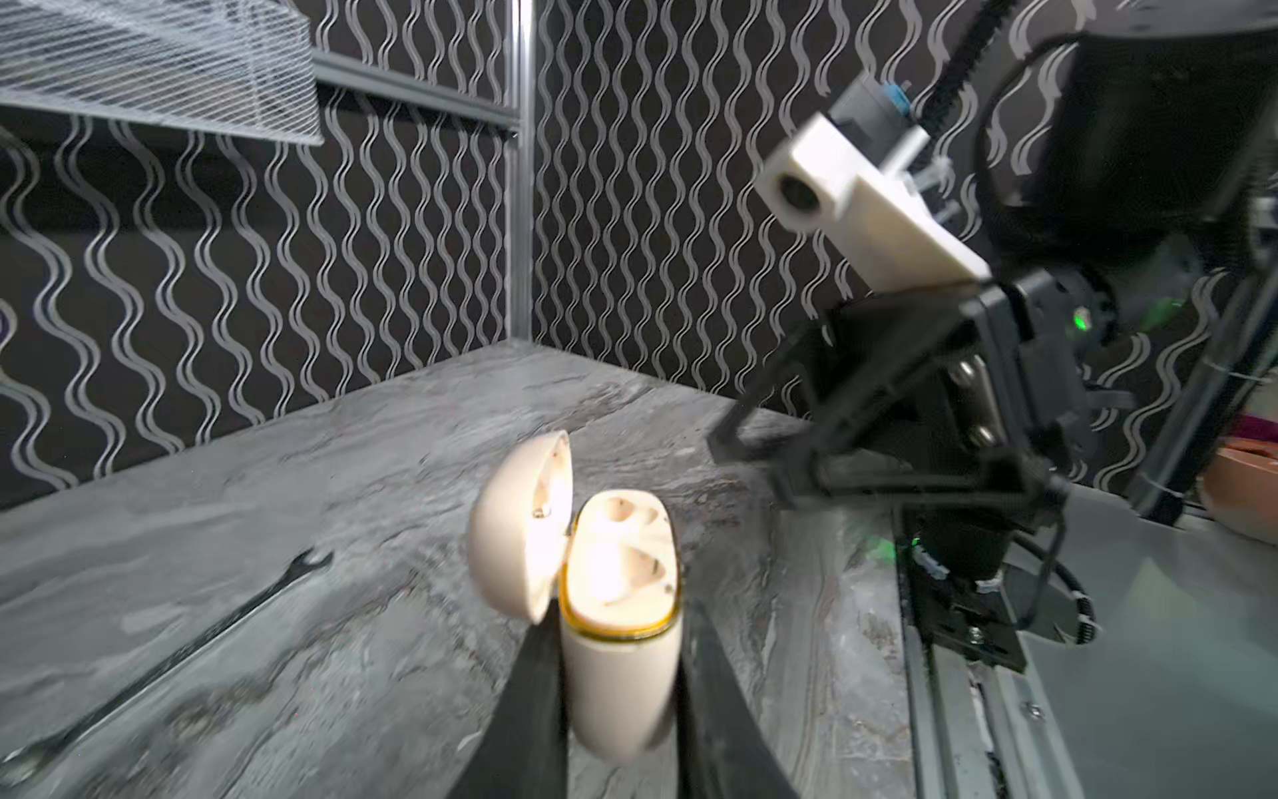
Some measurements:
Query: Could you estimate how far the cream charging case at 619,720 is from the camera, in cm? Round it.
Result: Around 7 centimetres
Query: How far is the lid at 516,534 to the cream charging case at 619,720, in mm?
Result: Around 31 millimetres
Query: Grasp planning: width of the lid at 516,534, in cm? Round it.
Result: Around 2 centimetres
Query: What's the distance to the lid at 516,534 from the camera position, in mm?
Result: Around 74 millimetres
